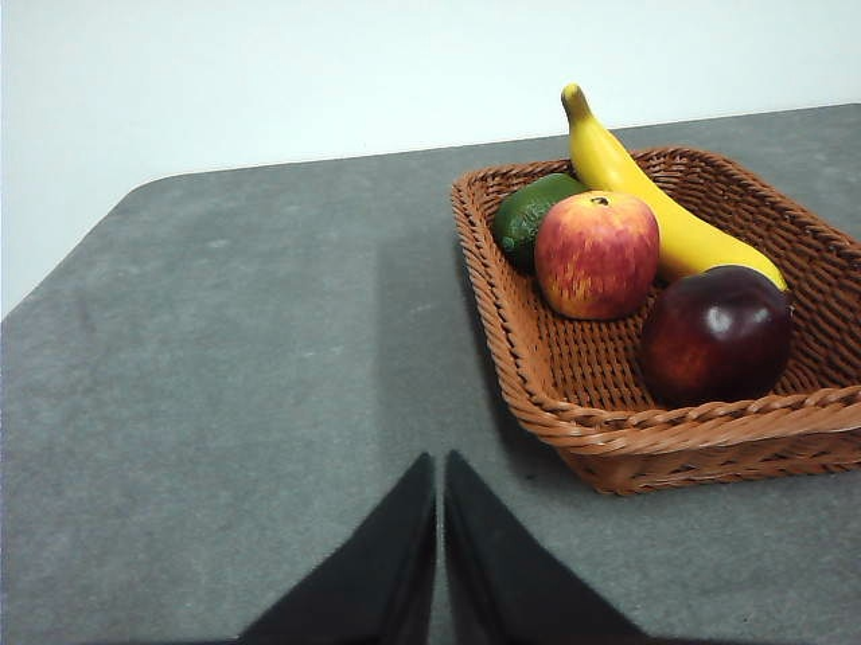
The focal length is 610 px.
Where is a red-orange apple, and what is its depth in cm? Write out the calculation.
Position in the image: (596, 242)
Opposite edges: (596, 191), (596, 319)
Span in pixels = 319 − 191 = 128 px
Physical span ≈ 7.2 cm
Distance from the camera = focal length × physical span / span in pixels = 610 × 7.2 / 128 = 34.3 cm
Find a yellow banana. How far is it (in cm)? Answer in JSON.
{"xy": [694, 247], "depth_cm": 34.8}
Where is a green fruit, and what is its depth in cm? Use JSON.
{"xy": [521, 211], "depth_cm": 38.9}
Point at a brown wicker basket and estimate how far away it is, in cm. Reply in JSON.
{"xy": [569, 372], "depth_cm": 32.1}
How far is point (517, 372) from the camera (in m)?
0.240
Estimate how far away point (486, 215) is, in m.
0.430
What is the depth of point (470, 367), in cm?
34.9
